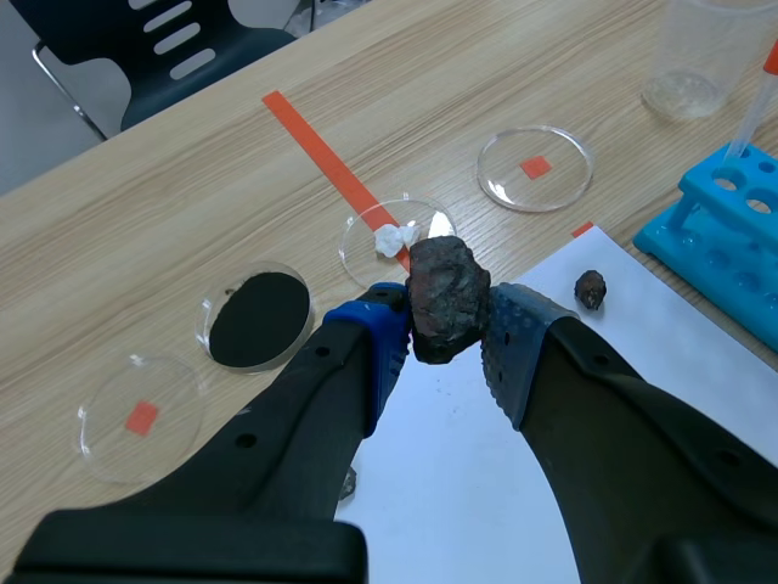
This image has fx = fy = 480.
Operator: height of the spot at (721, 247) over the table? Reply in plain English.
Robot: Relative to the table, the height of the spot at (721, 247) is 2.1 centimeters.
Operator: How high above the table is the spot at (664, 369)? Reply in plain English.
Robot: The spot at (664, 369) is 0.0 centimeters above the table.
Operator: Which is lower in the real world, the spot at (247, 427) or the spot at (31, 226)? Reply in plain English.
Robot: Of the spot at (247, 427) and the spot at (31, 226), the spot at (31, 226) is lower.
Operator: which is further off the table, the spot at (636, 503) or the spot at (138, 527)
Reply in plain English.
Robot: Of the spot at (636, 503) and the spot at (138, 527), the spot at (138, 527) is higher.
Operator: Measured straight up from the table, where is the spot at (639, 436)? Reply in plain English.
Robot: The spot at (639, 436) is 20.5 centimeters above the table.
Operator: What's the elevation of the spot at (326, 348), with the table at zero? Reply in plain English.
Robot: Measured up from the table, the spot at (326, 348) is at 19.8 centimeters.
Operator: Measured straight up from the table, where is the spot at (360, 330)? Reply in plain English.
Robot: The spot at (360, 330) is 19.3 centimeters above the table.
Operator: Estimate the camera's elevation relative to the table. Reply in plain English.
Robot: The lens's height over the table is 29.4 centimeters.
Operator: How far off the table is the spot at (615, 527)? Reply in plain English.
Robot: Relative to the table, the height of the spot at (615, 527) is 19.1 centimeters.
